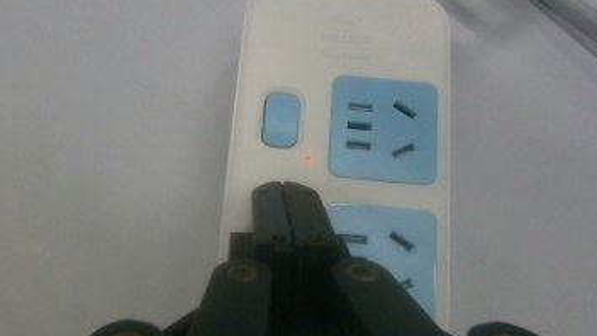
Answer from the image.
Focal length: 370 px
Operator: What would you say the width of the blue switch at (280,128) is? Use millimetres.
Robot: 11
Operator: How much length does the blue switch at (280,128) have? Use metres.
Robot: 0.018
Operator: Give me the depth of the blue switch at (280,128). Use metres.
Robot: 0.118
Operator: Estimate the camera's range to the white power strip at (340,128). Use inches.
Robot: 4.6
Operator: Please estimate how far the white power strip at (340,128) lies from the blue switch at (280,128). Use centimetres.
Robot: 1.9
